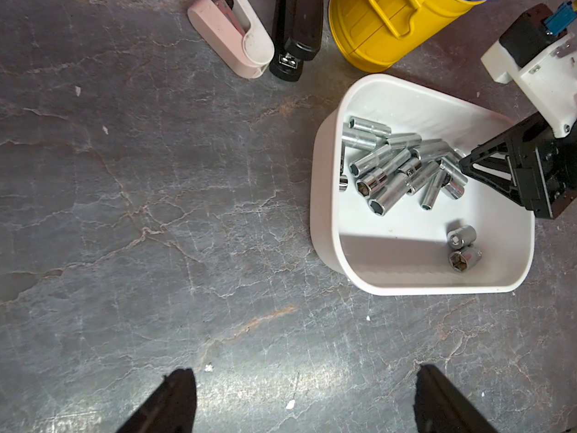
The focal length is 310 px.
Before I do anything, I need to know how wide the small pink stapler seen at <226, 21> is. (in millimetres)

43 mm

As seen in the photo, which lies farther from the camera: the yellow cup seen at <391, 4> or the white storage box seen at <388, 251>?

the white storage box

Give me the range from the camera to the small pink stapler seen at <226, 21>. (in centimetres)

24.0 cm

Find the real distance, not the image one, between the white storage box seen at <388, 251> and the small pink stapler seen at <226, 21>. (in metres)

0.243 m

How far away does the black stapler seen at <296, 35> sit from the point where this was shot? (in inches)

9.5 in

